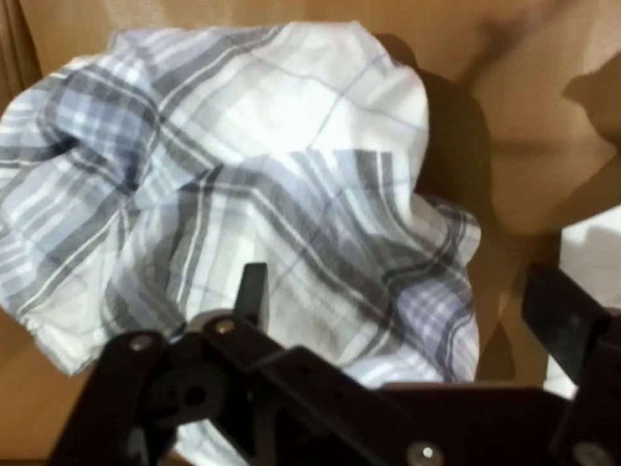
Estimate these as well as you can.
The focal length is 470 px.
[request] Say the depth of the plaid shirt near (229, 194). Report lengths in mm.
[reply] 192 millimeters
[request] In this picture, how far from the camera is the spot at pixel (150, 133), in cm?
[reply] 19.9 centimeters
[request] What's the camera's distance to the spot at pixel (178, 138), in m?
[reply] 0.195 meters
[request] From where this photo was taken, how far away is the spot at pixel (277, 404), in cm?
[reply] 9.0 centimeters
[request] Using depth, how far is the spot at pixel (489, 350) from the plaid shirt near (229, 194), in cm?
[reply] 21.5 centimeters
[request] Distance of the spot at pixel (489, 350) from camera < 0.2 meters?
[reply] No
